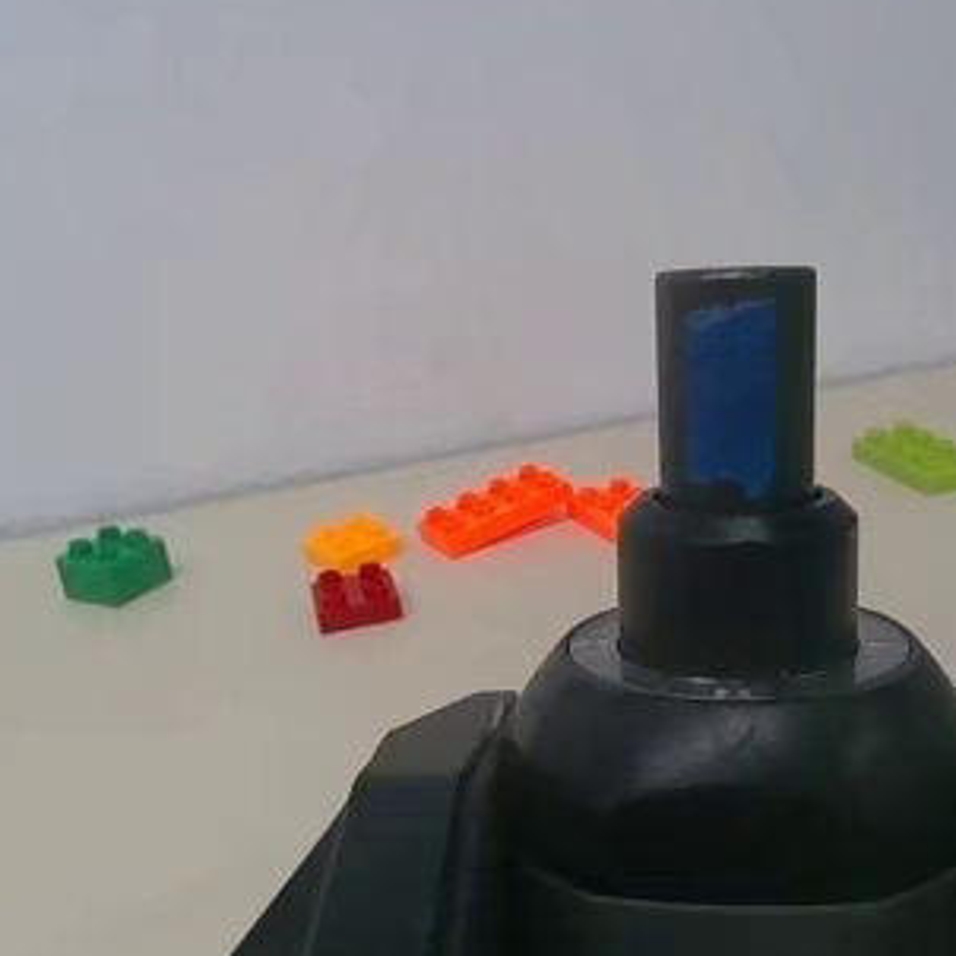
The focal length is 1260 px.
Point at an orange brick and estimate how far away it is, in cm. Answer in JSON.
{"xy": [520, 501], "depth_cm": 52.9}
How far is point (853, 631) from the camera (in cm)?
8.5
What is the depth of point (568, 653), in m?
0.089
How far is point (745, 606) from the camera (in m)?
0.080
